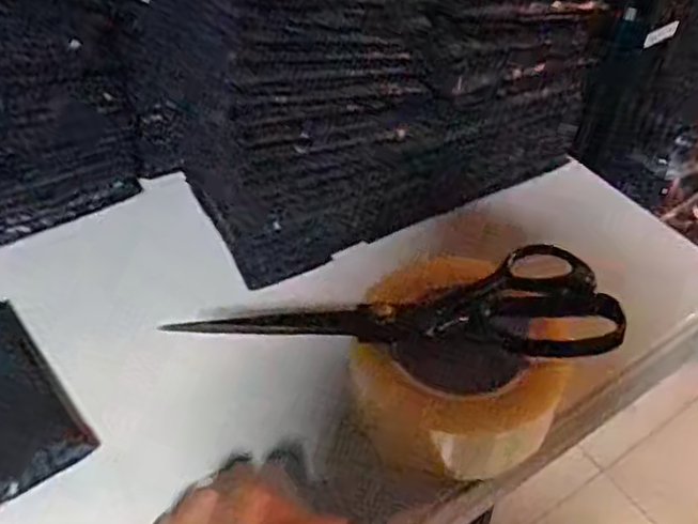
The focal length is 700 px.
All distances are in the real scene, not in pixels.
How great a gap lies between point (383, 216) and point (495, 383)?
0.164 meters

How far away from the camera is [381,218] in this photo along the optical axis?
1.612ft

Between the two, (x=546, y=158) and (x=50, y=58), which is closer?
(x=50, y=58)

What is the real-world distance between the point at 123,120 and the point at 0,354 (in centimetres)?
17.8

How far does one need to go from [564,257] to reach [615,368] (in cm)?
7.5

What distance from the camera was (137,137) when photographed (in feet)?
1.656

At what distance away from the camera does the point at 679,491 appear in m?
1.308

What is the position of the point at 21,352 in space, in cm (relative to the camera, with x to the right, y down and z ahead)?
(-20.5, 5.7, 43.5)

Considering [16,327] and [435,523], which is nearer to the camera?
[435,523]

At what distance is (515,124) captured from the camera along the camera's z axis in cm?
49.3

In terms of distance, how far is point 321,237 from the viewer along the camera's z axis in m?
0.482

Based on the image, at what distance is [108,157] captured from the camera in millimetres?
506

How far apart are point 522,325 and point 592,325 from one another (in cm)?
3.8

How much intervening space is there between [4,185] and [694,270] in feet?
1.566

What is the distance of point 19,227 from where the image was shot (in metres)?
0.508

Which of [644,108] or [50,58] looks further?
[644,108]

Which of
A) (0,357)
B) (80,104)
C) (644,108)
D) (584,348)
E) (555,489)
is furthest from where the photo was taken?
(555,489)

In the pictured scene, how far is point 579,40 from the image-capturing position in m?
0.474

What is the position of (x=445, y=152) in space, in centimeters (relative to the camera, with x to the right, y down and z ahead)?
(6.7, -7.6, 48.4)

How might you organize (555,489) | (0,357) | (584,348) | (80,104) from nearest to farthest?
(584,348) → (0,357) → (80,104) → (555,489)

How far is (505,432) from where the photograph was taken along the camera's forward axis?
0.367m

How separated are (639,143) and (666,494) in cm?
93.1

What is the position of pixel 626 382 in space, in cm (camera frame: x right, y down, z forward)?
(17.4, 7.5, 43.4)
